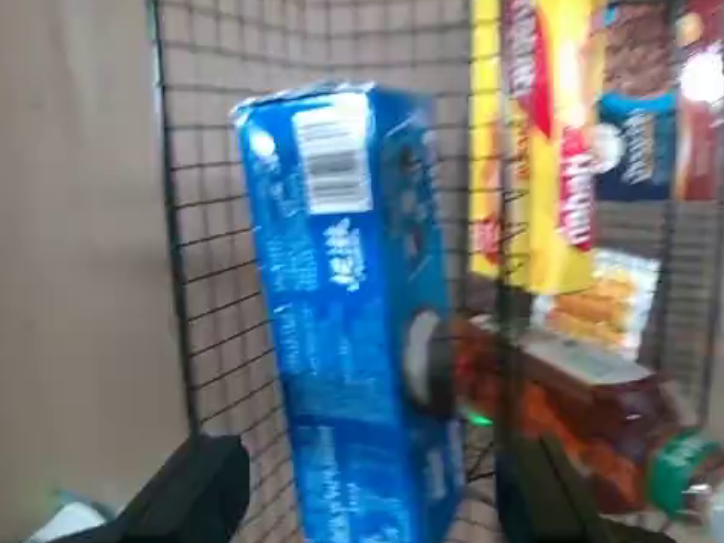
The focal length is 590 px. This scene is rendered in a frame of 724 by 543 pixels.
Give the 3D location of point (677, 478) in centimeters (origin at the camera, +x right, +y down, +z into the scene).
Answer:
(14.3, 9.4, 25.6)

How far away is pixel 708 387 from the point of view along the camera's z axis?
52.4cm

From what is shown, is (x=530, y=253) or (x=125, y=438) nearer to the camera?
(x=530, y=253)

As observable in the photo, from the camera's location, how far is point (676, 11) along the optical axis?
42.4 centimetres

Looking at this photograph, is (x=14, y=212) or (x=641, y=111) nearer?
(x=641, y=111)

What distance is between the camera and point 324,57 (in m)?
0.646

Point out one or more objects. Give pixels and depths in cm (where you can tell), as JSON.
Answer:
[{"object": "tea", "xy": [584, 426], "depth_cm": 30.2}, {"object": "Oreos", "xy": [339, 350]}]

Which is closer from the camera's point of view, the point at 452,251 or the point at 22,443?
the point at 452,251

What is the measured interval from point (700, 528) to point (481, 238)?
0.229 meters

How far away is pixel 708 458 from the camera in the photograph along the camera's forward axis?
0.825 feet

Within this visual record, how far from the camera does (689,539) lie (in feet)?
1.833

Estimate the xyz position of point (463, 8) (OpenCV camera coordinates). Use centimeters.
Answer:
(9.9, -25.7, 56.4)

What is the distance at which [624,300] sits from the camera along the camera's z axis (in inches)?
19.63

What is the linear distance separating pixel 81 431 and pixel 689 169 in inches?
38.17

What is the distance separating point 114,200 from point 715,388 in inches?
30.66

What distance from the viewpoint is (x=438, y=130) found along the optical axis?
1.976ft

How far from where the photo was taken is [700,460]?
25.2cm

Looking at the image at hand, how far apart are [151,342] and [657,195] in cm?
70.4
